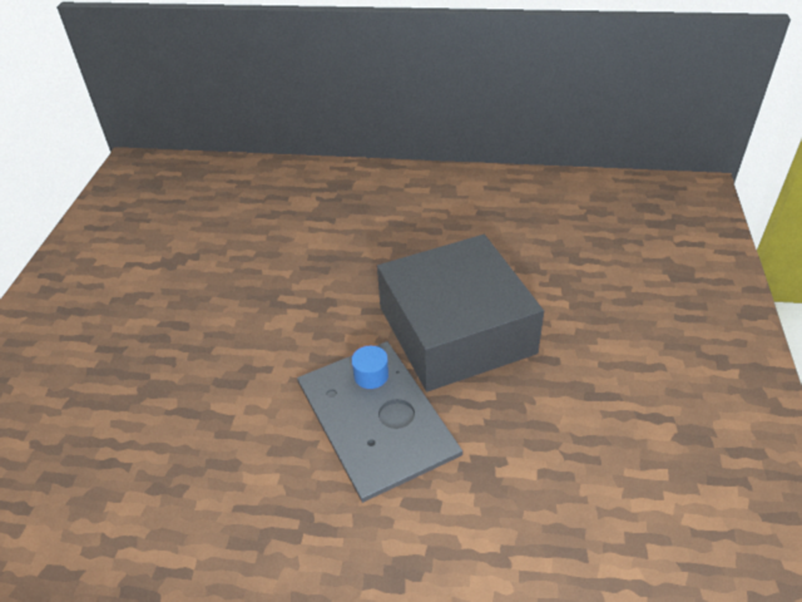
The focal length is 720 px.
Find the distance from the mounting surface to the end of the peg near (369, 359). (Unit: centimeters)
Around 2.9 centimetres
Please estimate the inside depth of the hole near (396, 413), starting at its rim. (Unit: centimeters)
Around 0.8 centimetres
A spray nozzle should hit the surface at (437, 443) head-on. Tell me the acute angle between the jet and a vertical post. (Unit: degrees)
Around 0 deg
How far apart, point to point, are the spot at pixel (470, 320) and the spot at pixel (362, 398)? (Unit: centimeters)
Around 15.6 centimetres
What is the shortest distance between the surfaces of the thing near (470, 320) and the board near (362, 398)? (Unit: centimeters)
Around 0.7 centimetres
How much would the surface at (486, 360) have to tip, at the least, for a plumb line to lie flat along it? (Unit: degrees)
Around 0 deg
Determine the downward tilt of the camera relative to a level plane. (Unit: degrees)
Around 44 deg
